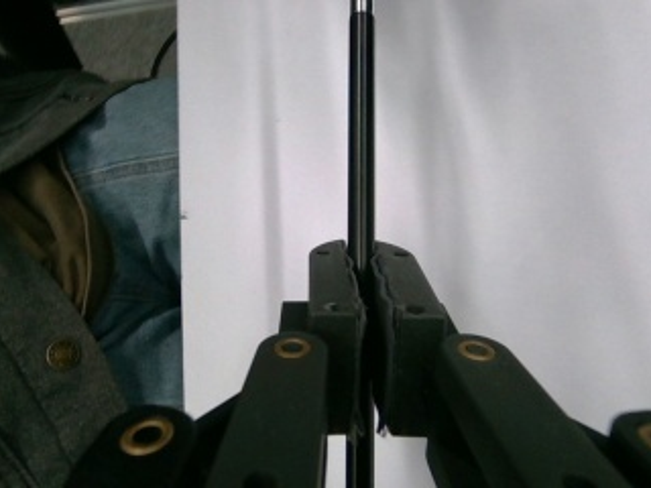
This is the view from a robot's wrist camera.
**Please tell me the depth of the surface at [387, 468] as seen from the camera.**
Around 13.6cm.

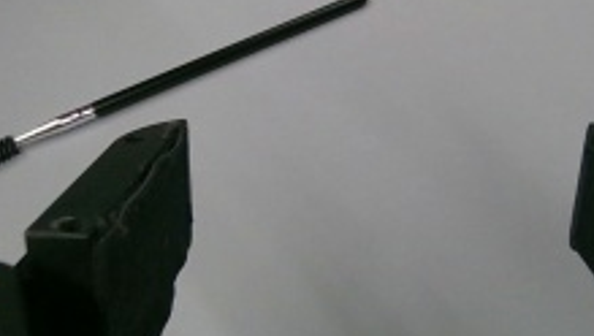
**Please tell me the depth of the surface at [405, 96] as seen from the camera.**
Around 20.8cm.

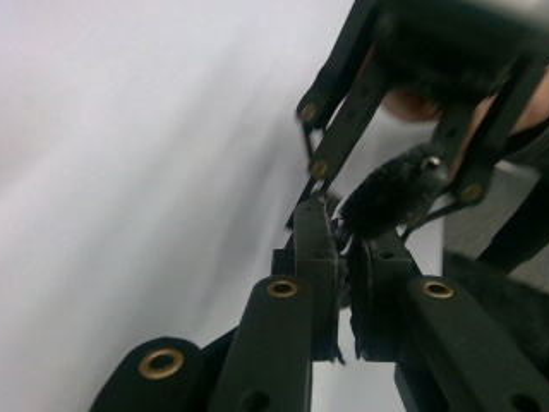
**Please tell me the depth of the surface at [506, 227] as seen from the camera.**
Around 48.8cm.

